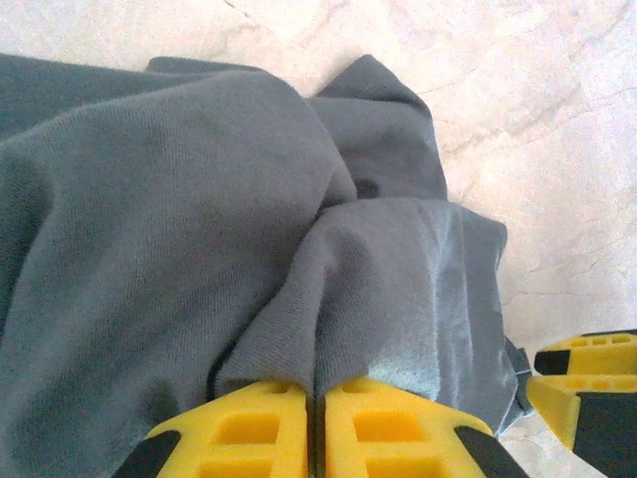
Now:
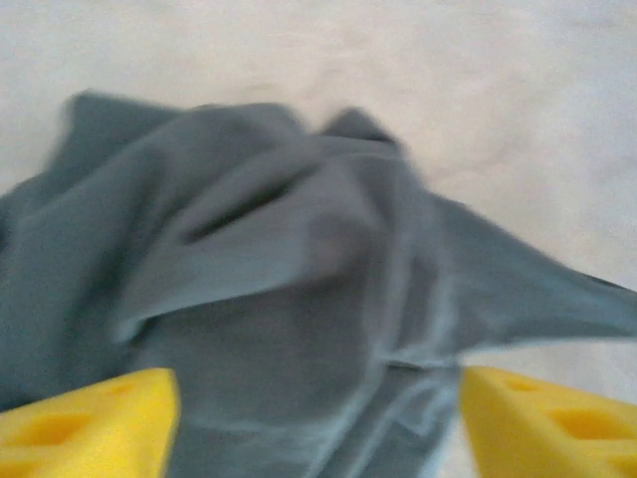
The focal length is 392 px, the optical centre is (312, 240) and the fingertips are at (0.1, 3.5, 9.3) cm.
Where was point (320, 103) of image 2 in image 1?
[319, 49]
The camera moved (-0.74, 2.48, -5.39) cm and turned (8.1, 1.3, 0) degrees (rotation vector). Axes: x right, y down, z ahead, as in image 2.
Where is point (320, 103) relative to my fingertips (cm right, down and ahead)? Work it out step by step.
In image 1: (319, 49)
Lens distortion: small
Corrected for the turn = (319, 49) rotated by (-8.1, -1.3, 0) degrees = (310, 114)
Disparity in y = 114 - 103 = 11 px
Pixels from centre = 114 - 240 = -126 px
Depth = (focal length * move down - pixels from centre * move ahead) / disparity = (392 * 2.48 - (-126) * (-5.39)) / 11 = (972.16 - 679.14) / 11 = 293.02 / 11 = 26.6 cm
Right of the camera = (x - centre x) * depth / focal length = (320 - 312) * 26.6 / 392 = 0.5 cm
Down from the camera = (y - centre y) * depth / focal length = (103 - 240) * 26.6 / 392 = -9.3 cm
Offset = (right, down, depth) - fingertips = (0.5, -9.3, 26.6) - (0.1, 3.5, 9.3) = (0.4, -12.8, 17.3) cm
Between the fingers? no
